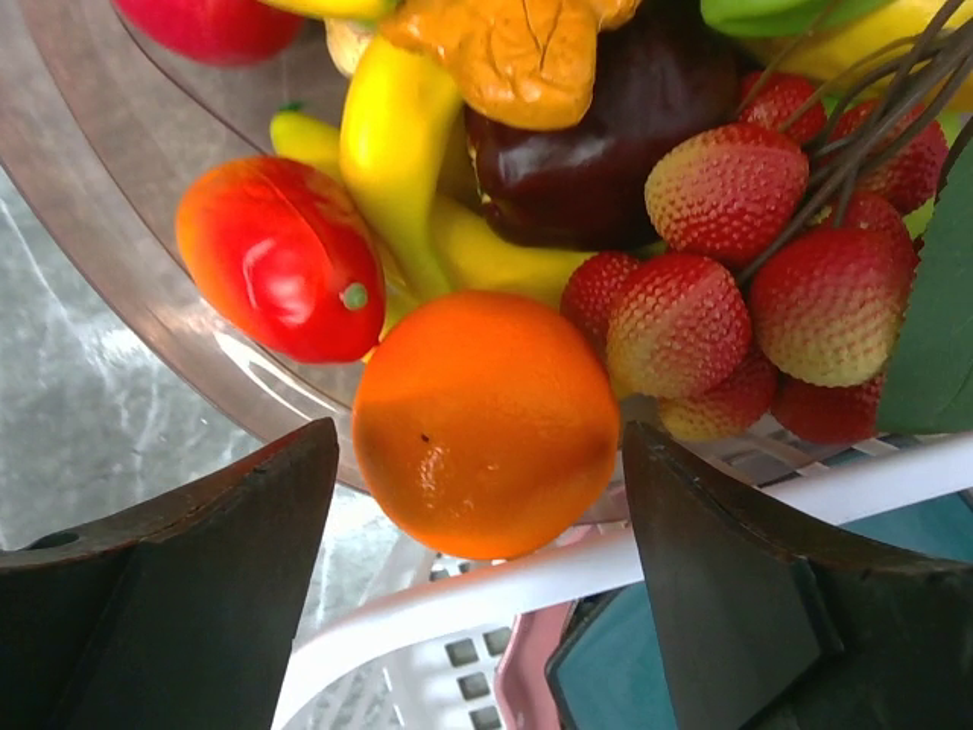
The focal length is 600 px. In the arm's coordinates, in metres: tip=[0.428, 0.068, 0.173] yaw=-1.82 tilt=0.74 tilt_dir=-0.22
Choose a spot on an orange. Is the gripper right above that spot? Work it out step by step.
Orange: pixel (484, 414)
Where the gripper would land: (476, 435)
Gap right in the picture ~ 0.002 m
Gap up in the picture ~ 0.007 m
Picture right, in the arm's axes = (cos(yaw), sin(yaw)) = (cos(-1.82), sin(-1.82)) = (-0.247, -0.969)
Picture up, in the arm's axes = (-sin(yaw), cos(yaw)) = (0.969, -0.247)
Move = gap right * picture right + gap up * picture up = 0.002 * (-0.247, -0.969) + 0.007 * (0.969, -0.247) = (0.006, -0.004) m
Target = tip + move = (0.428, 0.068) + (0.006, -0.004) = (0.434, 0.064) m
Distance to move = sqrt(0.006**2 + (-0.004)**2) = 0.007 m
Lined up (within 0.02 m)? 0.007 < 0.02, so yes
